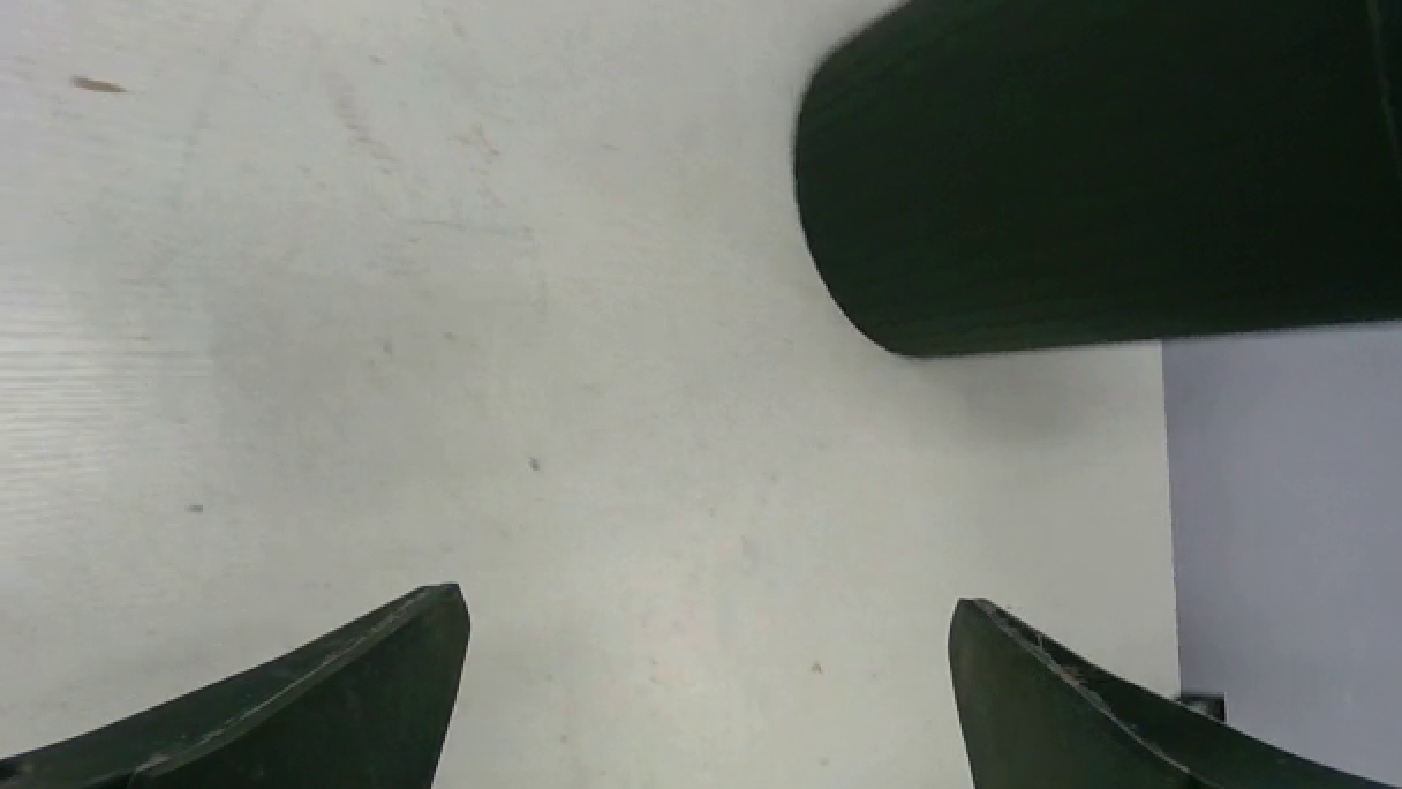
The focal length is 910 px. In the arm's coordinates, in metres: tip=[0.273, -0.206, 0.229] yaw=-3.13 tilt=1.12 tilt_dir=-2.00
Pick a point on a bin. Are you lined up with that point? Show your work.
Bin: at (1131, 153)
Where the gripper would land if lowered vertically: (314, 587)
Error right in the image: about 0.220 m
Error up in the image: about 0.158 m
Image right, in the arm's axes = (cos(yaw), sin(yaw)) = (cos(-3.13), sin(-3.13)) = (-1.000, -0.012)
Image up, in the arm's axes = (-sin(yaw), cos(yaw)) = (0.012, -1.000)
Move = error right * image right + error up * image up = 0.220 * (-1.000, -0.012) + 0.158 * (0.012, -1.000) = (-0.218, -0.161) m
Target = tip + move = (0.273, -0.206) + (-0.218, -0.161) = (0.055, -0.367) m
Distance to move = sqrt((-0.218)^2 + (-0.161)^2) = 0.271 m
Lined up (within 0.02 m)? 0.271 >= 0.02, so no
